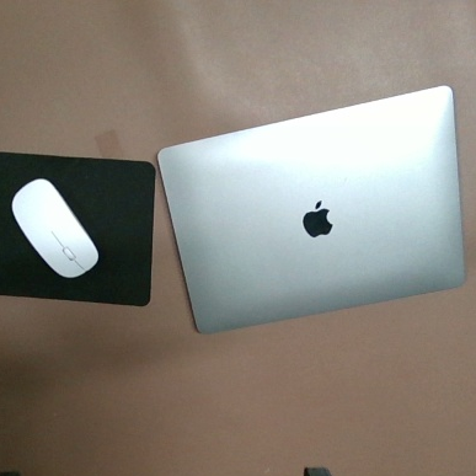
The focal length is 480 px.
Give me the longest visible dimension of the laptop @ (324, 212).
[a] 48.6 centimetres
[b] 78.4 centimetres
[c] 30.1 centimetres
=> c
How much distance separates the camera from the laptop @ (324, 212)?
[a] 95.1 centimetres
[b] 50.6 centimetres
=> b
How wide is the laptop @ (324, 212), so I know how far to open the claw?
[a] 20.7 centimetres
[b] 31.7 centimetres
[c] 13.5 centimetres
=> a
